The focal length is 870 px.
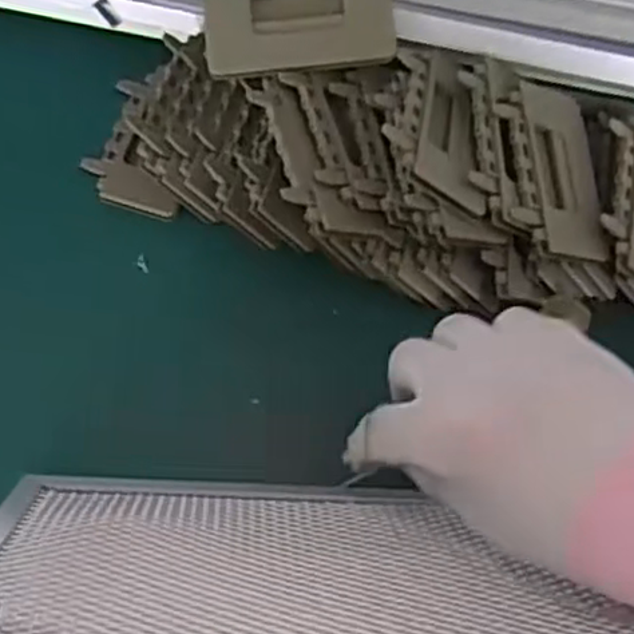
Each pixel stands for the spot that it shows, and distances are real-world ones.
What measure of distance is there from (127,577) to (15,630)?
0.189 ft

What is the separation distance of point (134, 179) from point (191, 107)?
0.163 feet

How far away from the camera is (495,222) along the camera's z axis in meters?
0.40

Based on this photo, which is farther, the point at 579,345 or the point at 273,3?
the point at 273,3

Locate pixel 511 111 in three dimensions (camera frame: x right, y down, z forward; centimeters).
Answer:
(9.0, -9.5, 41.6)

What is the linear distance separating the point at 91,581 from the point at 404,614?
11.4 cm

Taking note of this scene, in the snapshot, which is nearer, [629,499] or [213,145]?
[629,499]

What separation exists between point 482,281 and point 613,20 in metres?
0.15

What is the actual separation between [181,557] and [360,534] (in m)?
0.08

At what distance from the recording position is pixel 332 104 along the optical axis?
0.41 m

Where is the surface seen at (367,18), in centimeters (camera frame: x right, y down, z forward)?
(2.3, -13.8, 41.3)

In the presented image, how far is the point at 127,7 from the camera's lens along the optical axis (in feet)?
1.54

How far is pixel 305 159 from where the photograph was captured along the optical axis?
397 millimetres

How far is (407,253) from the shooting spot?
0.43m

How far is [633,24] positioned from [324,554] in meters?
0.31

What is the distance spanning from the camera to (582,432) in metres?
0.30

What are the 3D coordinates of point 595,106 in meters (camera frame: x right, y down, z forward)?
(0.140, -0.105, 0.454)

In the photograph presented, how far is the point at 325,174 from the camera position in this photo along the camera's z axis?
15.61 inches

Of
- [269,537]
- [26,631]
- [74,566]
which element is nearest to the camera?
[26,631]

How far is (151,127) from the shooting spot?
17.10 inches

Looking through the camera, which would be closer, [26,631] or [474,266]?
[26,631]

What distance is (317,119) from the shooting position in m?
0.41

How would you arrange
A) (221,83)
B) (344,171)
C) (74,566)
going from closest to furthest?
(74,566) < (344,171) < (221,83)
